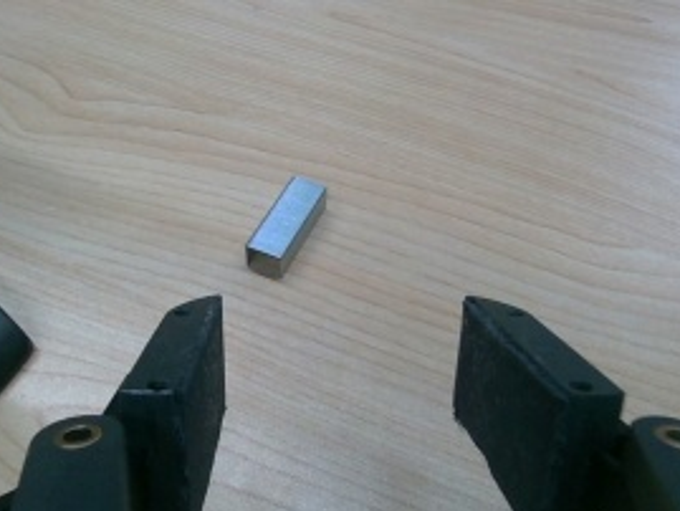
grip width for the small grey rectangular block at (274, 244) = 1.4 cm
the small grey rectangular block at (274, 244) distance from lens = 17.0 cm
